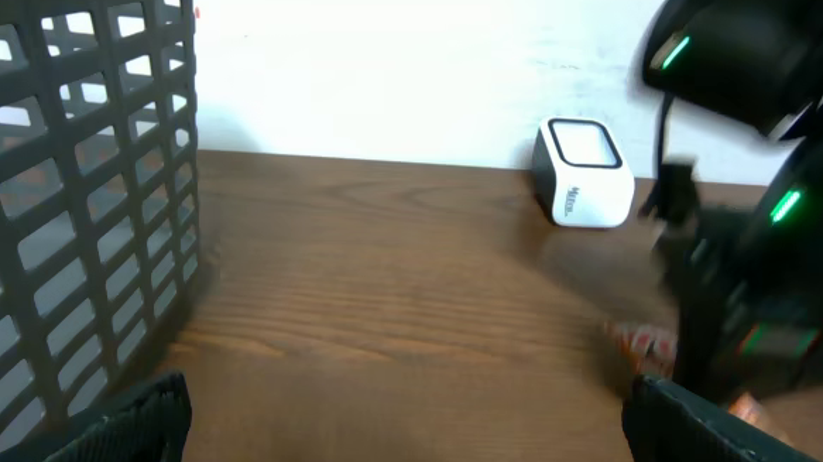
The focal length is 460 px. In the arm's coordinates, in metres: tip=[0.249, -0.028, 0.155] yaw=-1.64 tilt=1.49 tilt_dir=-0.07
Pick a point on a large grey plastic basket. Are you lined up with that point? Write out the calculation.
Large grey plastic basket: pixel (76, 235)
Where the gripper would land if lowered straight down: below the image
Gap right in the image ≈ -0.133 m
Gap up in the image ≈ 0.096 m
Image right, in the arm's axes = (cos(yaw), sin(yaw)) = (cos(-1.64), sin(-1.64)) = (-0.069, -0.998)
Image up, in the arm's axes = (-sin(yaw), cos(yaw)) = (0.998, -0.069)
Move = gap right · image right + gap up · image up = -0.133 · (-0.069, -0.998) + 0.096 · (0.998, -0.069) = (0.105, 0.126) m
Goal = tip + move = (0.249, -0.028) + (0.105, 0.126) = (0.354, 0.098) m
Length of the move = √(0.105² + 0.126²) = 0.164 m
Lined up (within 0.02 m)? 0.164 ≥ 0.02, so no
